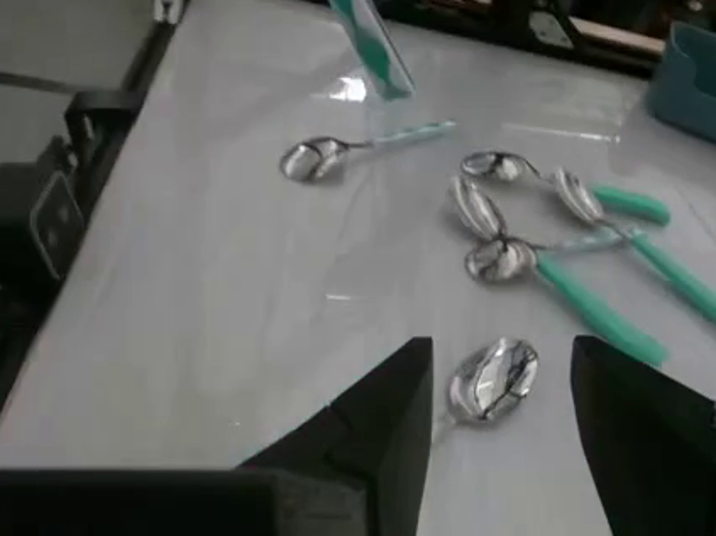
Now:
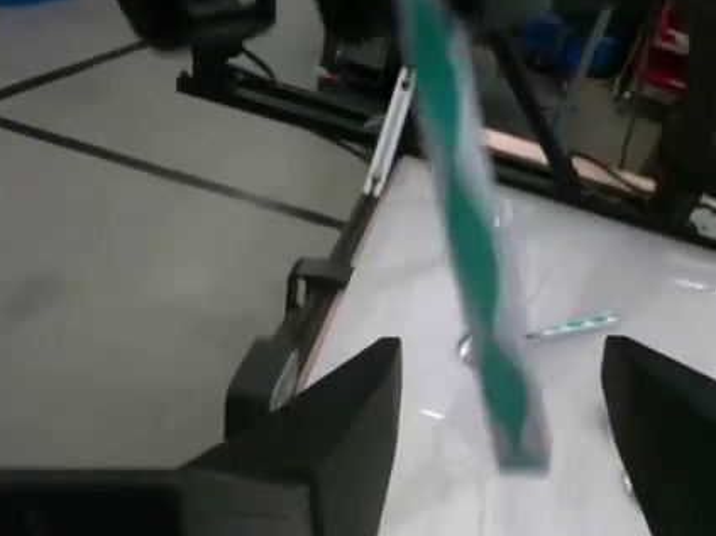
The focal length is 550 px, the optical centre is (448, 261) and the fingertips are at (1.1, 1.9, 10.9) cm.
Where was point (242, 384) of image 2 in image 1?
out of view
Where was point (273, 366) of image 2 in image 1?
[32, 186]
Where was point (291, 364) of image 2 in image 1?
[59, 183]
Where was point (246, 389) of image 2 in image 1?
out of view
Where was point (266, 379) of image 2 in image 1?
[21, 201]
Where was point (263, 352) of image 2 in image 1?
[14, 174]
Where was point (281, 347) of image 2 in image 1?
[41, 168]
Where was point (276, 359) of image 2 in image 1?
[36, 178]
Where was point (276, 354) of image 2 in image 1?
[34, 175]
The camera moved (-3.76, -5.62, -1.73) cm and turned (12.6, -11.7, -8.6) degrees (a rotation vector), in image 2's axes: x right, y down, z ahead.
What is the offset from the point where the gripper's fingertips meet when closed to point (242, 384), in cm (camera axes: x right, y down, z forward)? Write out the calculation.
Match in image 1: out of view, so can't triangulate
Depth by eye ≈ 29.0 cm
Right of the camera = (x − centre x) × depth ÷ focal length = (242 − 448) × 29.0 ÷ 550 = -10.9 cm
Down from the camera = (y − centre y) × depth ÷ focal length = (384 − 261) × 29.0 ÷ 550 = 6.5 cm
From the fingertips = (right, down, depth) − fingertips = (-10.9, 6.5, 29.0) − (1.1, 1.9, 10.9) = (-12.0, 4.6, 18.1) cm
Is that point where the fingertips would close? no
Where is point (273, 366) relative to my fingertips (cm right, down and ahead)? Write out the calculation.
Match in image 1: (32, 186)
Lens distortion: small
Corrected for the turn = (32, 186) rotated by (-12.6, 11.7, 8.6) degrees = (196, 263)
Shift in y = 263 − 366 = -103 px
Pixels from centre = 263 − 261 = 2 px
Depth = (focal length × move down − pixels from centre × move ahead) ÷ shift = (550 × (-5.62) − 2 × (-1.73)) ÷ (-103) = (-3091 − (-3.46)) ÷ (-103) = -3087.54 ÷ (-103) = 30.0 cm
Right of the camera = (x − centre x) × depth ÷ focal length = (273 − 448) × 30.0 ÷ 550 = -9.5 cm
Down from the camera = (y − centre y) × depth ÷ focal length = (366 − 261) × 30.0 ÷ 550 = 5.7 cm
From the fingertips = (right, down, depth) − fingertips = (-9.5, 5.7, 30.0) − (1.1, 1.9, 10.9) = (-10.6, 3.8, 19.1) cm
Is that point where the fingertips would close? no
